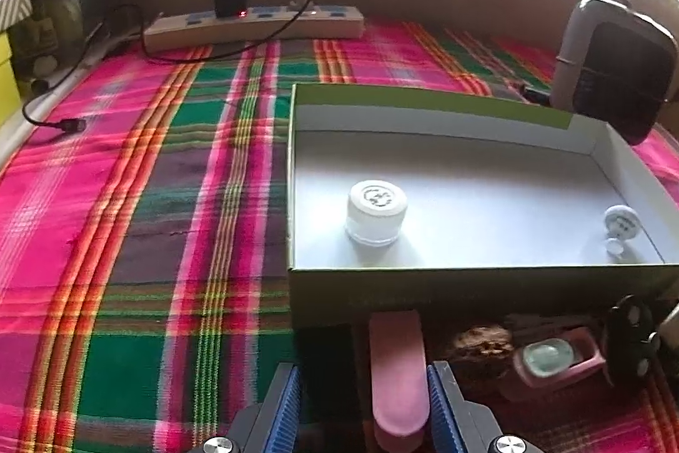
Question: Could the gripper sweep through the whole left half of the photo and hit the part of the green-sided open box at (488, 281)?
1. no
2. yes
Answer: 1

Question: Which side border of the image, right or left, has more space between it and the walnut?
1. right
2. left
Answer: 2

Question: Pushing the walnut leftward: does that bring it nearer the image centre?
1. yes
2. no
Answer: 1

